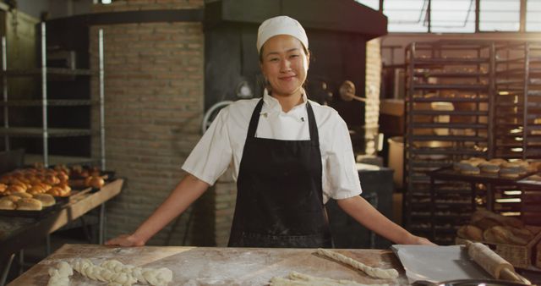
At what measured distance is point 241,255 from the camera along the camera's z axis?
181 centimetres

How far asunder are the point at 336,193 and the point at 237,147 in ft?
1.50

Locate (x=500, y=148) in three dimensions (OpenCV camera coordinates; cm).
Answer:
(259, 6, 590)

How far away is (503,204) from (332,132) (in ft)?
14.2

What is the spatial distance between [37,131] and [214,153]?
11.9 feet

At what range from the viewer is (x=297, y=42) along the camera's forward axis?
208 centimetres

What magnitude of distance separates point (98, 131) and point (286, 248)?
4155 millimetres

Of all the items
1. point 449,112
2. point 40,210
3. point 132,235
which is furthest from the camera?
point 449,112

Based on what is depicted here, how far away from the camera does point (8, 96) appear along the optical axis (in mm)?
6578

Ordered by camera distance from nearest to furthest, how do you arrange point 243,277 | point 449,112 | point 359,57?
point 243,277 < point 449,112 < point 359,57

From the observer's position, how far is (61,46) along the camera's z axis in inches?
255

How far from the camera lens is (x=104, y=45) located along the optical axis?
19.9 feet

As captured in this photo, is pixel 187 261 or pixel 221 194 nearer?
pixel 187 261

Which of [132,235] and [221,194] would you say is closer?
[132,235]

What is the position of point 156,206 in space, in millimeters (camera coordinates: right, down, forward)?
(-1282, 710, 5930)

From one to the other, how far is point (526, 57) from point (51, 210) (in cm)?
457

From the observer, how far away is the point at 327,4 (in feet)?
19.5

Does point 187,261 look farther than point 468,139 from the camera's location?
No

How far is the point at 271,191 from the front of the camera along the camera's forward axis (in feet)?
7.25

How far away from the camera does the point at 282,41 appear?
2.05 meters

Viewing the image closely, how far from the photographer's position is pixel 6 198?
3328 millimetres

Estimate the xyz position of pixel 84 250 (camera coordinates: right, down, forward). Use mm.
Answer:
(-661, 381, 1872)

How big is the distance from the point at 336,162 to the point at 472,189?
3.81 metres
